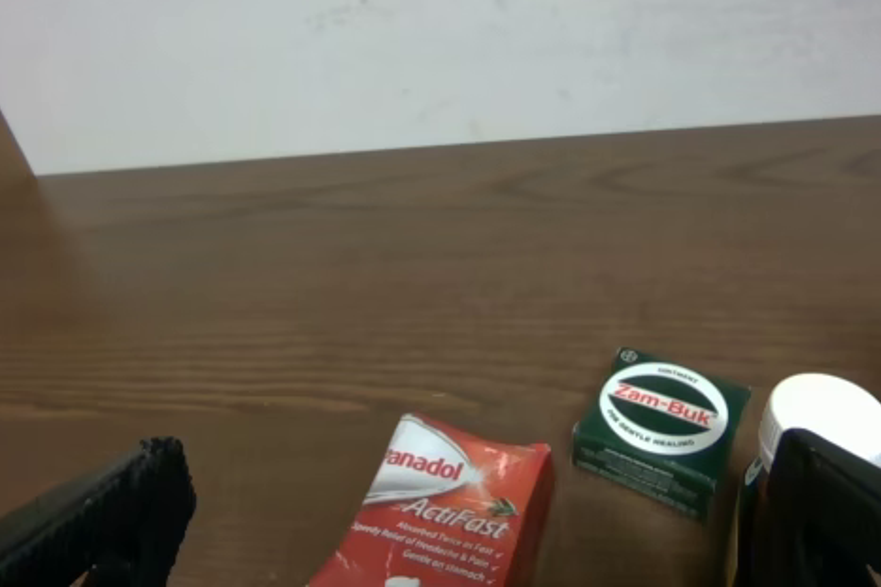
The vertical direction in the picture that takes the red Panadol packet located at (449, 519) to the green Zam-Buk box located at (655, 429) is up.
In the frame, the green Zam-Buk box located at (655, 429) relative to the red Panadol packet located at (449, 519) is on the right.
